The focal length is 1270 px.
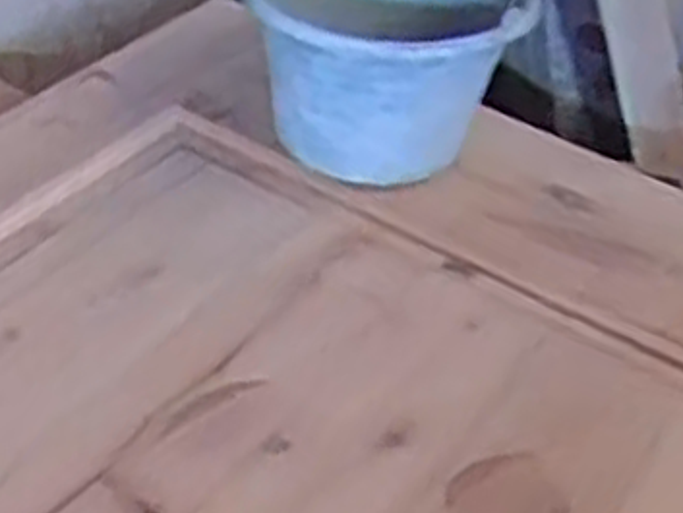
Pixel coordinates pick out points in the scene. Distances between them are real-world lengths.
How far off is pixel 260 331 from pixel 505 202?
282mm

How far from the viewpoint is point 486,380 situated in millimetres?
933

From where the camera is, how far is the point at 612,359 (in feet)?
3.258

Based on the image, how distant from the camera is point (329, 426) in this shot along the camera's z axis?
2.895 feet

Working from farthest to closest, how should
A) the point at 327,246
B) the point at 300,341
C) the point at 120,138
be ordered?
1. the point at 120,138
2. the point at 327,246
3. the point at 300,341

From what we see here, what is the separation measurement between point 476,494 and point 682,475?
147 millimetres

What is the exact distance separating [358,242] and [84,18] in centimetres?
57.1

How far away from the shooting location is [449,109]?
1.022m

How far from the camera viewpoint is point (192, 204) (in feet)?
3.380

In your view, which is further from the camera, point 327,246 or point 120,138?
point 120,138

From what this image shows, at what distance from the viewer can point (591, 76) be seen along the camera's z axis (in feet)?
4.748

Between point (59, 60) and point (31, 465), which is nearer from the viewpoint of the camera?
point (31, 465)

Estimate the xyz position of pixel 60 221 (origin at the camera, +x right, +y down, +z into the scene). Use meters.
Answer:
(-0.218, -0.027, 0.981)

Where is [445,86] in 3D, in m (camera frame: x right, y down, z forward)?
(0.083, -0.135, 1.002)

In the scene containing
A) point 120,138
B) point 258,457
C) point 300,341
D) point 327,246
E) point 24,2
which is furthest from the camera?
point 24,2

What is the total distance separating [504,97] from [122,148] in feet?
1.506

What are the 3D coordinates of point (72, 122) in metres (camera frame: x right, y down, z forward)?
(-0.246, -0.122, 1.153)

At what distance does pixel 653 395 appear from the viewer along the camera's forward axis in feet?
3.178

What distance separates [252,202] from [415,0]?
264 mm

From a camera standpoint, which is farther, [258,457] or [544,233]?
[544,233]

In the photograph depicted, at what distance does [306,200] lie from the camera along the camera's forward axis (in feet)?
3.614

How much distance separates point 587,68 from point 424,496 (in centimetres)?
73.2

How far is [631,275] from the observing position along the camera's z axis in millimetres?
1047
